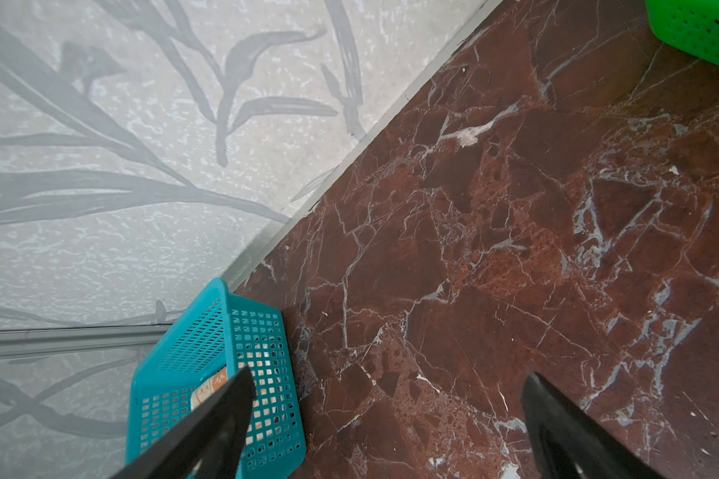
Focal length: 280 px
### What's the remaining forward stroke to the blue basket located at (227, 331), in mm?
184 mm

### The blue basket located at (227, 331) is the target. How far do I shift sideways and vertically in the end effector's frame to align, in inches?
7.2 in to the left and 6.1 in down

